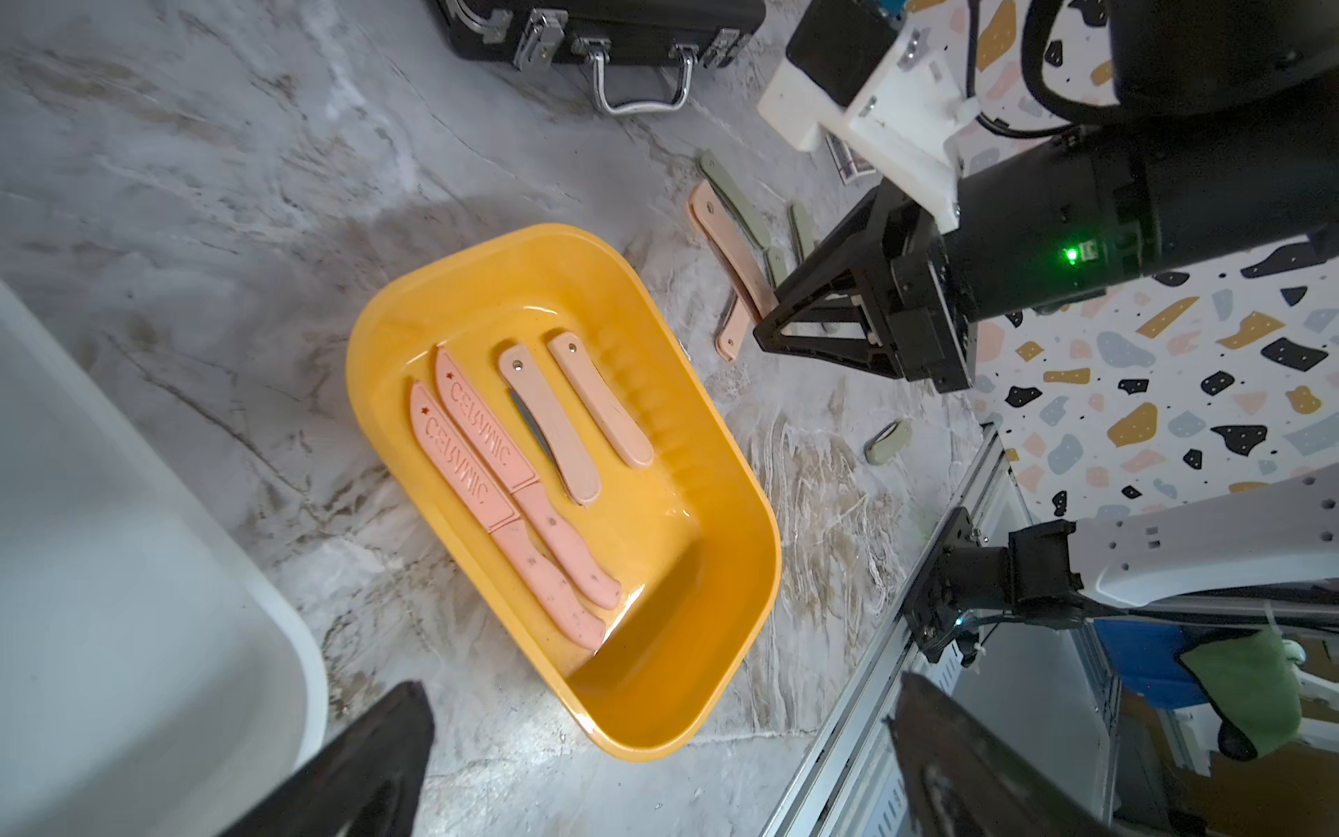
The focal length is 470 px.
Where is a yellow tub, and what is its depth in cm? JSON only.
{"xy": [676, 527], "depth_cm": 33.2}
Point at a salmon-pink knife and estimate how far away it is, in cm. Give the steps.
Location: (467, 408)
Opposite edges: (435, 365), (614, 607)
Apparent span = √((614 - 435)² + (607 - 365)²) = 301 px
True span ≈ 16.2 cm
Distance from the camera = focal length × true span / apparent span = 470 × 16.2 / 301 = 25.3 cm
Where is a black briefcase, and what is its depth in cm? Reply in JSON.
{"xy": [648, 33], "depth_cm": 35.1}
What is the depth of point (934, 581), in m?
0.515
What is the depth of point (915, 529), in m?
0.533
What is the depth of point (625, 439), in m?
0.306
